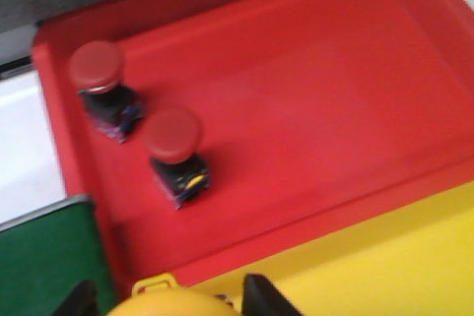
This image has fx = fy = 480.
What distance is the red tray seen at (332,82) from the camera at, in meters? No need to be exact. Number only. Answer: 0.38
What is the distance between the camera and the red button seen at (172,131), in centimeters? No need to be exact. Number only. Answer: 29
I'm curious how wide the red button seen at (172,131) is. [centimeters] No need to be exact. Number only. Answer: 3
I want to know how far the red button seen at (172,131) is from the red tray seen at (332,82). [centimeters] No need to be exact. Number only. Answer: 16
